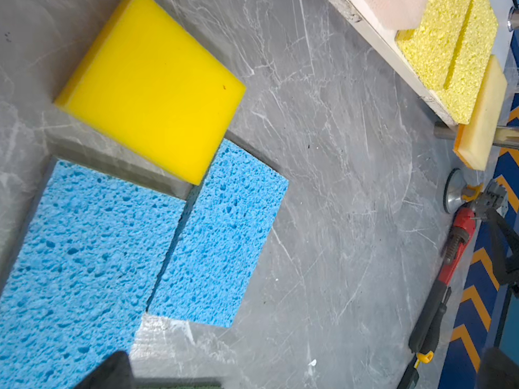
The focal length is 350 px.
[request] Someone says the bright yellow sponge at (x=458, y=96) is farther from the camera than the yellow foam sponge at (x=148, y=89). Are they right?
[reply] yes
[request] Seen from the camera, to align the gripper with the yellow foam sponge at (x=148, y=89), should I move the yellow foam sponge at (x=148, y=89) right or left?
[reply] right
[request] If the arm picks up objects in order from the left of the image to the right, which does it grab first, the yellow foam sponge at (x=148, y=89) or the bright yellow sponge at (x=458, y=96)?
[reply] the yellow foam sponge
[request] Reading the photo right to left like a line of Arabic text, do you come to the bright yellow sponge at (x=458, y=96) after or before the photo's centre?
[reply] before
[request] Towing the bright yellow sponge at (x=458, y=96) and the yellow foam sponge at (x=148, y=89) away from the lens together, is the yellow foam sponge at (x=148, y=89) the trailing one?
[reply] yes
